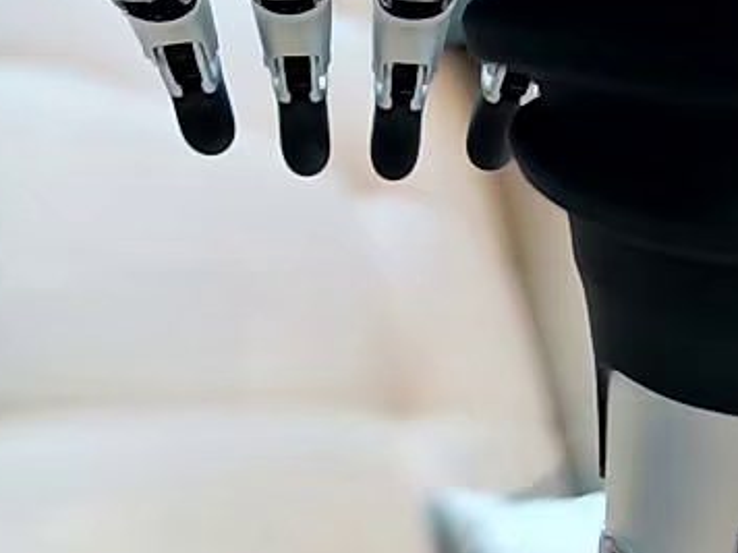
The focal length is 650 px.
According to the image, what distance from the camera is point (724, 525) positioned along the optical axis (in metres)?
0.07

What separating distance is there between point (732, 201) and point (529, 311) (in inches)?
26.06

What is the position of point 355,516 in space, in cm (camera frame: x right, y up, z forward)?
(-0.7, -14.1, 37.6)

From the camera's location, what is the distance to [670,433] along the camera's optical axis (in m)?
0.07

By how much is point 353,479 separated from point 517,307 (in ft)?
1.11

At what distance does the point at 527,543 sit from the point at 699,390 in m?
0.41

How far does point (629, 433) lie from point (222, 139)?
0.13 m

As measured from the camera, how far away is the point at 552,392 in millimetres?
680

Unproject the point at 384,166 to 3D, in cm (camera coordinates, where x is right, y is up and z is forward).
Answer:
(0.5, 3.5, 20.6)

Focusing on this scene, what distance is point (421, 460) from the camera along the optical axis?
0.44 m

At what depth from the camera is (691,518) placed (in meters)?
0.07

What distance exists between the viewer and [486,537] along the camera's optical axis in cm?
43.7

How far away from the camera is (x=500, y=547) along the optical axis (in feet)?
1.42

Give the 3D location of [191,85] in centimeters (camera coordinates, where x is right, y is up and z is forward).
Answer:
(-4.2, 4.5, 15.3)

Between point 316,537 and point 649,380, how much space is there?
315 millimetres

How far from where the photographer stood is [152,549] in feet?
0.91

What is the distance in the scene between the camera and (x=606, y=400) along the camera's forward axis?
3.05 inches
